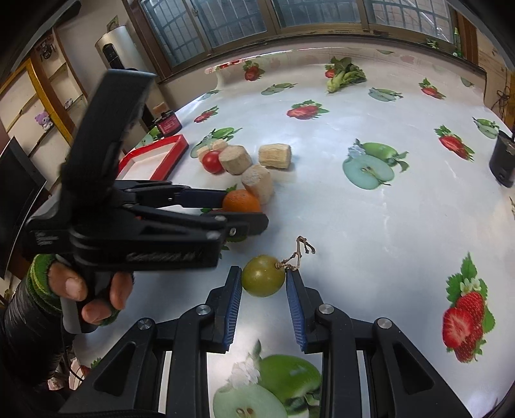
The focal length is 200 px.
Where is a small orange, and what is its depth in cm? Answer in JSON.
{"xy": [237, 201], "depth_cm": 17.9}
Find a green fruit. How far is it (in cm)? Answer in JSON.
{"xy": [261, 279], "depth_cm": 11.2}
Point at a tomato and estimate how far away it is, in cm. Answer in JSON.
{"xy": [211, 164], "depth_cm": 24.8}
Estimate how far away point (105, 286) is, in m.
0.10
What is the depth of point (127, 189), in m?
0.14
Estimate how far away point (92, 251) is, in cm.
6.8
